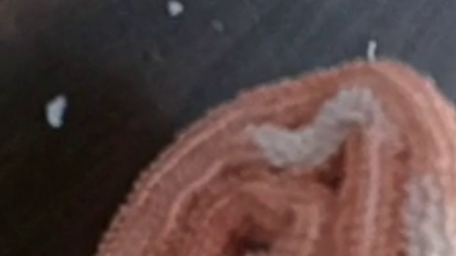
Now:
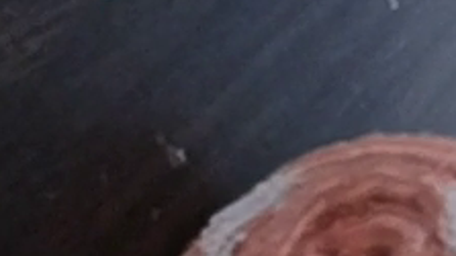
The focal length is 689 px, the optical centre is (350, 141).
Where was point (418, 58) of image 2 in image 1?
hidden
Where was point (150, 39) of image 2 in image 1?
[107, 164]
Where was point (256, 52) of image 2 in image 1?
hidden
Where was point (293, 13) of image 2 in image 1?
hidden
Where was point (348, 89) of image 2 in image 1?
hidden
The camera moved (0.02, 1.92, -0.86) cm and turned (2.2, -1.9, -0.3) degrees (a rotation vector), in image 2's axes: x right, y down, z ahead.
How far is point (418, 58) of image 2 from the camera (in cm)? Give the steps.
Same point in image 1: hidden, so can't triangulate
Depth by eye ≈ 14.6 cm
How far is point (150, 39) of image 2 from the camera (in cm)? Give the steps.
Same point in image 1: (107, 164)
Lens distortion: too large to triangulate
Depth by eye ≈ 8.8 cm
